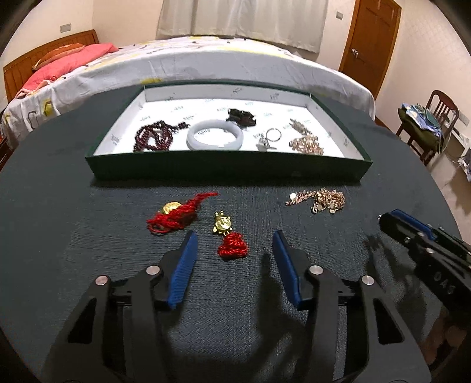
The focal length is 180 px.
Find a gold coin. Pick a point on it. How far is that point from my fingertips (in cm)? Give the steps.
Where the fingertips would meet: at (235, 237), depth ≈ 13.1 cm
Gold coin: at (169, 206), depth ≈ 14.3 cm
Ahead = object depth − fingertip depth = 14.3 − 13.1 = 1.2 cm
Right of the fingertips ≈ -5.4 cm
Down from the fingertips ≈ -2.1 cm
Distance = √(ahead² + right² + down²) = √(1.2² + (-5.4)² + (-2.1)²) = 5.9 cm
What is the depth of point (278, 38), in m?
1.271
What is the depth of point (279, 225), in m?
0.150
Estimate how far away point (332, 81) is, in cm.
47.2
